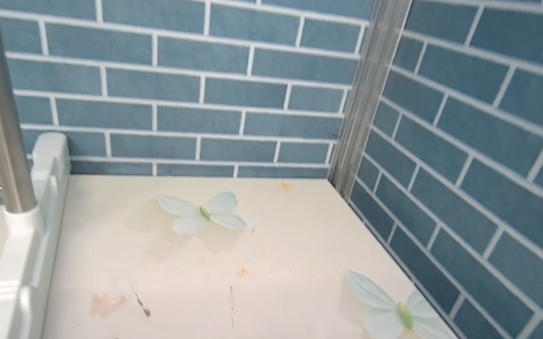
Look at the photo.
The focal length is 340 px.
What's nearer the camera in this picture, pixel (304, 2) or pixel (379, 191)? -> pixel (304, 2)
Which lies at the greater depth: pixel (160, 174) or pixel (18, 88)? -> pixel (160, 174)
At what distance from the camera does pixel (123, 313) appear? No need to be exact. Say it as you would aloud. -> twenty-seven centimetres
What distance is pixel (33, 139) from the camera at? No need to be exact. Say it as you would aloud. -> forty-three centimetres
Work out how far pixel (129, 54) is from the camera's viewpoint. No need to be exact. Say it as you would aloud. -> forty-three centimetres
